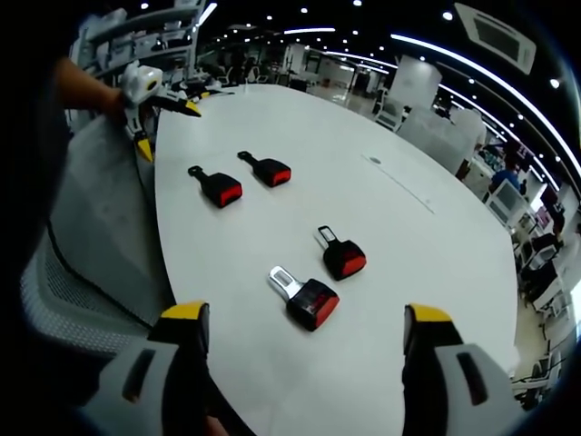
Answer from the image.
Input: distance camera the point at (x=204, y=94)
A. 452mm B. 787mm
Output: B
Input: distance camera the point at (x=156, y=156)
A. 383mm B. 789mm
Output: A
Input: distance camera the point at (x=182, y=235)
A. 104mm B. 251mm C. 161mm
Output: B
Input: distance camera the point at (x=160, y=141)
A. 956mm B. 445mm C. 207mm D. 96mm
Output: B
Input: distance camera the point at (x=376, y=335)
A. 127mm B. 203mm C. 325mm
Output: B
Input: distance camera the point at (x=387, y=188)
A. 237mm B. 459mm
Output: B
